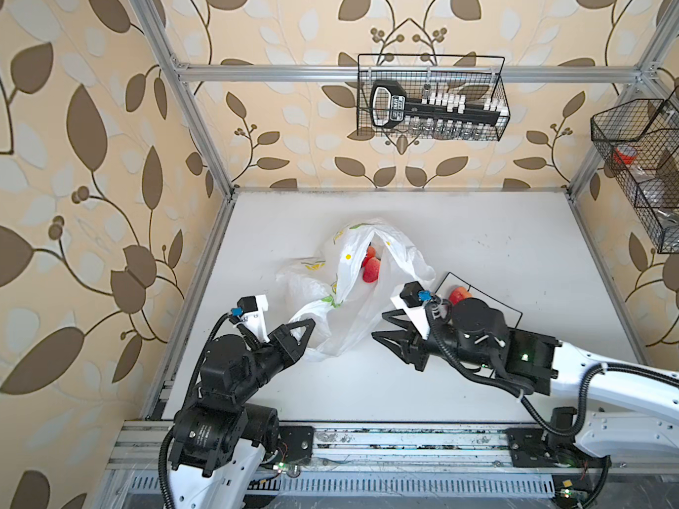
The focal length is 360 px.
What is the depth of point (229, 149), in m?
1.16
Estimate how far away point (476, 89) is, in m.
0.96
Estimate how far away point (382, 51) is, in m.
0.91
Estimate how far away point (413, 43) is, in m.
0.89
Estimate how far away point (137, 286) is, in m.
0.83
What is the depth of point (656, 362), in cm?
90.9
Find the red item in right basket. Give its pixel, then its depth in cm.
(621, 158), 90.2 cm
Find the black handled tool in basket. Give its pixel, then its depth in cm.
(390, 106), 86.0 cm
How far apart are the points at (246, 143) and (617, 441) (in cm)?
113.5
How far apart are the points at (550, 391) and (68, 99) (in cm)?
92.8
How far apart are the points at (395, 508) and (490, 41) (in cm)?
103.6
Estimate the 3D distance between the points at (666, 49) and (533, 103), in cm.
30.6
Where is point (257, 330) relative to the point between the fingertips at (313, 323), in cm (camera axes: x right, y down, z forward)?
-8.5, -0.7, -7.4
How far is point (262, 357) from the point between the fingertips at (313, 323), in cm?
12.9
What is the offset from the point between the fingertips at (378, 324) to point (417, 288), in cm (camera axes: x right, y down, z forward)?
6.1, -8.3, -9.6
